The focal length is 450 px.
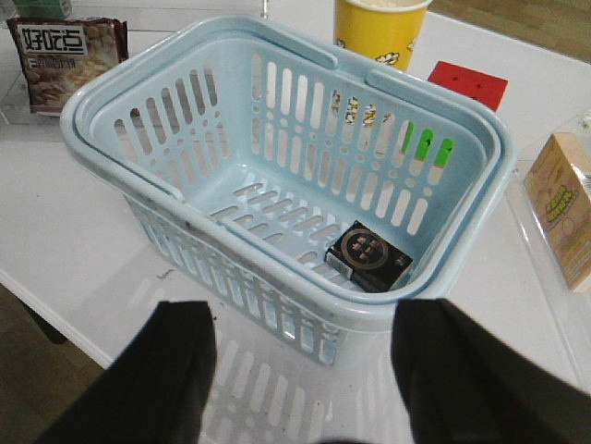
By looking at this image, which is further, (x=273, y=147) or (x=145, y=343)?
(x=273, y=147)

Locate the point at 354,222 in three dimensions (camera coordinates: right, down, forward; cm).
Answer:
(6.5, 1.2, 48.3)

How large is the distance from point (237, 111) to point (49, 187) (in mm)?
248

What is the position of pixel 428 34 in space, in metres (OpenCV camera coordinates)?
(0.234, -0.305, 0.793)

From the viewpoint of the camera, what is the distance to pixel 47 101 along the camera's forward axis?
1.926 ft

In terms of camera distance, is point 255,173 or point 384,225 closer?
point 384,225

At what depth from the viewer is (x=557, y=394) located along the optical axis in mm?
72

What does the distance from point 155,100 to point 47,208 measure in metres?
0.216

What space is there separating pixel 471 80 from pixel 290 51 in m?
0.250

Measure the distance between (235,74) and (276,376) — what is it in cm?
30.0

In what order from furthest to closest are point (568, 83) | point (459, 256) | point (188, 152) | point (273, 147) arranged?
1. point (568, 83)
2. point (273, 147)
3. point (188, 152)
4. point (459, 256)

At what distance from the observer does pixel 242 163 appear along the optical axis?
0.560 m

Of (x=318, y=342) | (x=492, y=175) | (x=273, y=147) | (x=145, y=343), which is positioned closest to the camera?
(x=145, y=343)

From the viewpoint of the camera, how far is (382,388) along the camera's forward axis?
16.13 inches

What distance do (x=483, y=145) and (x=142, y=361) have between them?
0.337 m

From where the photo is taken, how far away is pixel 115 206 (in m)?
0.532

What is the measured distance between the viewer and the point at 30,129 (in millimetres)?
611

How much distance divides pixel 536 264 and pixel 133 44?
558 mm

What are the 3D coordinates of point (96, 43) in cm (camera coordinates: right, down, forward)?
(-23.5, -20.0, 54.8)

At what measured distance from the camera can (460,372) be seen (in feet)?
0.279

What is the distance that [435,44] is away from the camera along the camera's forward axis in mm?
774

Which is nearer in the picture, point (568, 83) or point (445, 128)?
point (445, 128)

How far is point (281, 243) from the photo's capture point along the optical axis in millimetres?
496
